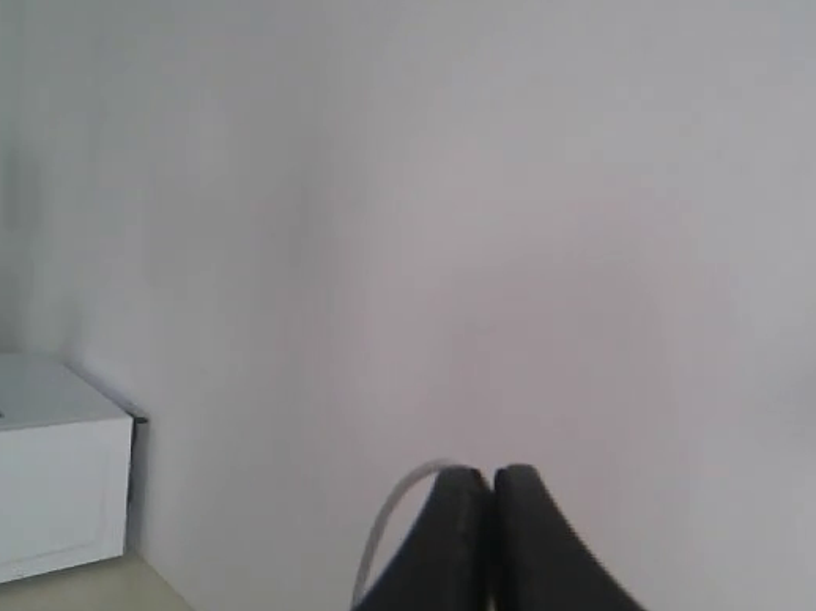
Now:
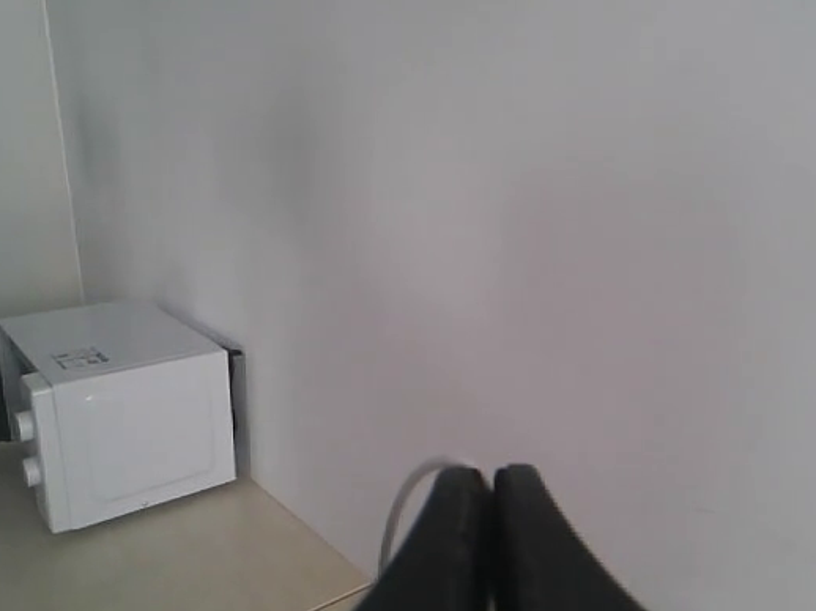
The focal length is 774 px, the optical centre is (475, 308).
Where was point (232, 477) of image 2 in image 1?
[119, 553]
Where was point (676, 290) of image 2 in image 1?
[592, 405]
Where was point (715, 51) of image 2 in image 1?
[643, 193]
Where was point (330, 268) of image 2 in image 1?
[254, 345]
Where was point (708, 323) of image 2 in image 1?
[619, 440]
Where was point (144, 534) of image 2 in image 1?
[13, 608]
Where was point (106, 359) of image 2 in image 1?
[1, 415]
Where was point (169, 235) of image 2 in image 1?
[86, 292]
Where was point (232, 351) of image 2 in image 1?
[137, 419]
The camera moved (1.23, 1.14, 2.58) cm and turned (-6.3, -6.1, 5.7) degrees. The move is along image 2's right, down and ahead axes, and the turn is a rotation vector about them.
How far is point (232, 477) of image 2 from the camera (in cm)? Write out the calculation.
Same point in image 1: (119, 553)
Lens distortion: small
Corrected for the turn = (119, 553) rotated by (6.3, 6.1, -5.7) degrees = (243, 482)
Disparity in x = 243 - 232 = 11 px
Pixels from centre = 243 - 475 = -232 px
Depth = (focal length × move right - pixels from centre × move ahead) / disparity = (774 × 1.23 - (-232) × 2.58) / 11 = (952.02 - (-598.56)) / 11 = 1550.58 / 11 = 141.0 cm
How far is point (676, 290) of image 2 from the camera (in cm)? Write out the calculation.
Same point in image 1: (592, 405)
Lens distortion: small
Corrected for the turn = (592, 405) rotated by (6.3, 6.1, -5.7) degrees = (682, 304)
Disparity in y = 304 - 290 = 14 px
Pixels from centre = 304 - 308 = -4 px
Depth = (focal length × move down - pixels from centre × move ahead) / disparity = (774 × 1.14 - (-4) × 2.58) / 14 = (882.36 - (-10.32)) / 14 = 892.68 / 14 = 63.8 cm
